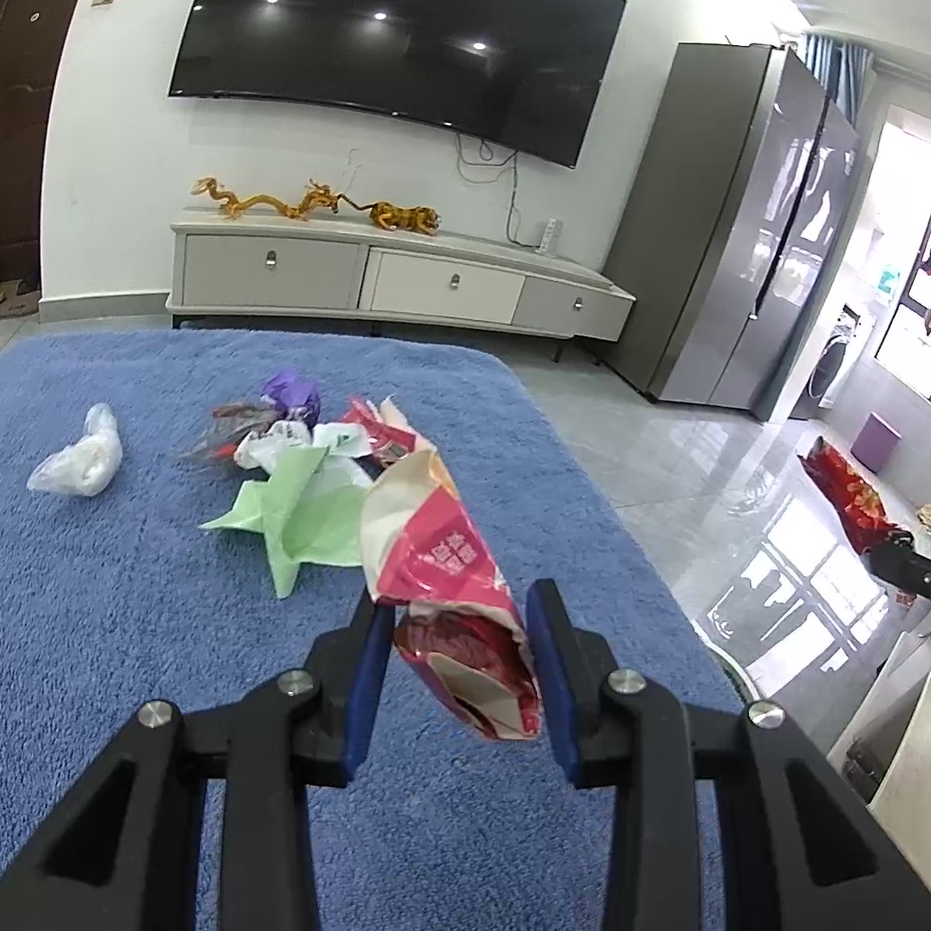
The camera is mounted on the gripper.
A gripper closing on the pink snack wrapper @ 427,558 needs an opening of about 28 mm.
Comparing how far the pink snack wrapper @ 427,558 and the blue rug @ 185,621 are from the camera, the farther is the blue rug.
